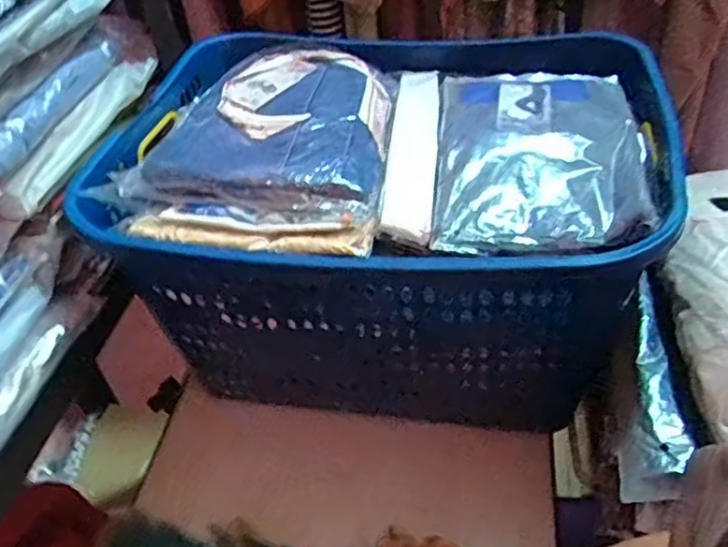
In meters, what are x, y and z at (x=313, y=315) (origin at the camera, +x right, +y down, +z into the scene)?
(-0.048, 0.040, 0.636)

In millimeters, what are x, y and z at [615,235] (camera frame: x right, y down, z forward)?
(211, -32, 561)

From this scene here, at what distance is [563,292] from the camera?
55.5 cm

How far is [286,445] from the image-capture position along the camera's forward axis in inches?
31.15

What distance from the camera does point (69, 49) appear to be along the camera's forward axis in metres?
0.659

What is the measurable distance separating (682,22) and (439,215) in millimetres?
666

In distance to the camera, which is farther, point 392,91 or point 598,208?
point 392,91

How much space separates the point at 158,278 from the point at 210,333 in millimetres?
86

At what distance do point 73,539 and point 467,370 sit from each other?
2.032 feet

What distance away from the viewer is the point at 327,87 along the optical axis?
712 mm

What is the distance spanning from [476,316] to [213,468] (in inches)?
15.10

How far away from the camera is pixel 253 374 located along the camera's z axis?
0.743m

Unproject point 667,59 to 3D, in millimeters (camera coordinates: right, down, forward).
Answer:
(500, -352, 1103)

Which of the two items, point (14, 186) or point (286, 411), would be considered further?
point (286, 411)

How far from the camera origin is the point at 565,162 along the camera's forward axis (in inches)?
24.86

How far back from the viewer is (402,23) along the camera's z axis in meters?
1.103

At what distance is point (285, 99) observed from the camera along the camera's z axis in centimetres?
69.2

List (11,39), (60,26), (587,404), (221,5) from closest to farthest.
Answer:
(11,39)
(60,26)
(587,404)
(221,5)

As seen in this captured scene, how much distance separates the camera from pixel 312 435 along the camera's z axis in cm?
79.0

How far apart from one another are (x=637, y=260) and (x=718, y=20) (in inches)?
26.64

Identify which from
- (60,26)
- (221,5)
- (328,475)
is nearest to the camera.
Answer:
(60,26)

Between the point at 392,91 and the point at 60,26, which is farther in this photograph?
the point at 392,91

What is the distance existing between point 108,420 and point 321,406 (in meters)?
0.738
